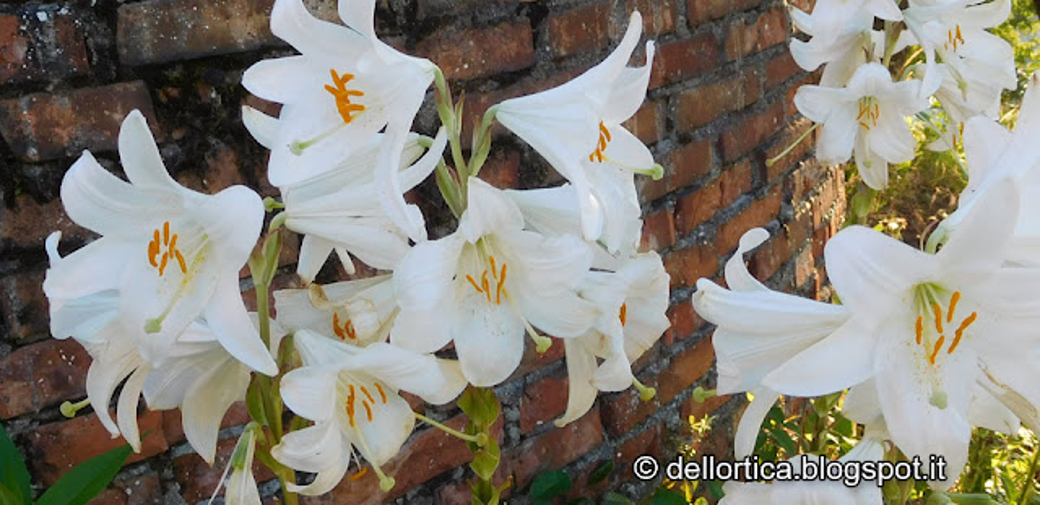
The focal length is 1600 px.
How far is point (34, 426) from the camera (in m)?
1.724
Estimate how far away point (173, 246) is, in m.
1.337
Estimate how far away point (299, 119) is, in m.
1.381
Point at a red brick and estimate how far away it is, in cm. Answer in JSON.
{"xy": [86, 444], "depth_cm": 175.5}
